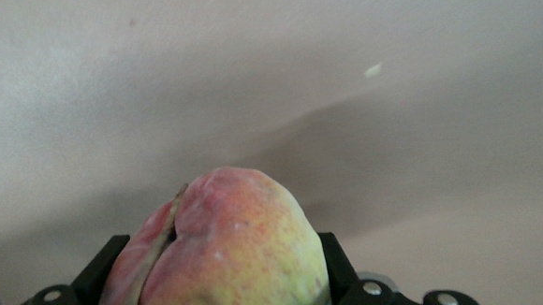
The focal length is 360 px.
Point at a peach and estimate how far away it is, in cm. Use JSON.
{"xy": [225, 260], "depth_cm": 10.9}
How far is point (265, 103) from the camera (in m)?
0.188
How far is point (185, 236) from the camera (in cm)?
12.3
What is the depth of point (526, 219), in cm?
18.5
